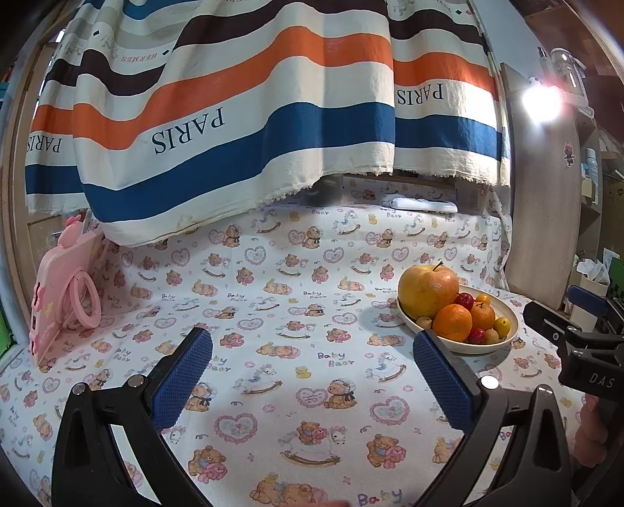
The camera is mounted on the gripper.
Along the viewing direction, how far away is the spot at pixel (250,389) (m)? 0.200
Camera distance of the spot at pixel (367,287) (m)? 0.436
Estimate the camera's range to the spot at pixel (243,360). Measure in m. 0.241
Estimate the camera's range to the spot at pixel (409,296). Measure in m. 0.290
